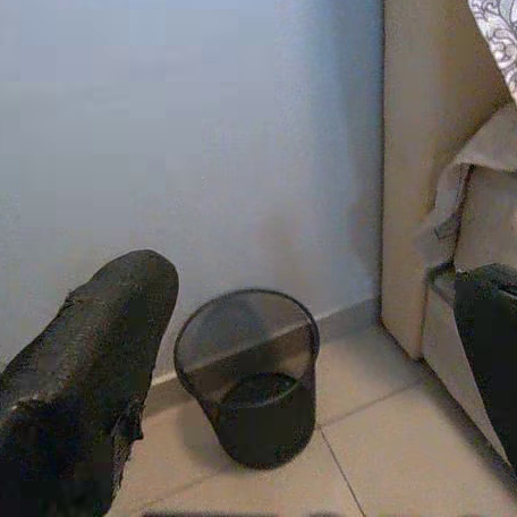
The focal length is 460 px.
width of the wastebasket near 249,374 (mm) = 238
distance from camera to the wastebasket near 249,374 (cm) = 98
